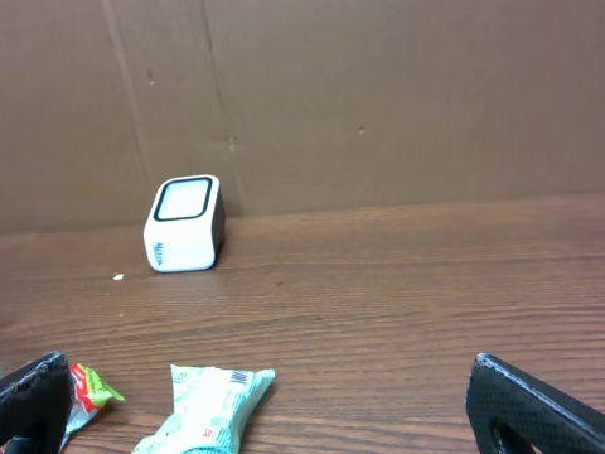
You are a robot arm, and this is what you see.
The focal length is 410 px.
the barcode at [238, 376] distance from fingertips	221 mm
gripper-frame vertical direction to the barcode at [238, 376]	down
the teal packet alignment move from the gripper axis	37 mm to the left; 156 mm down
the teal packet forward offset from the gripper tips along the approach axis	141 mm
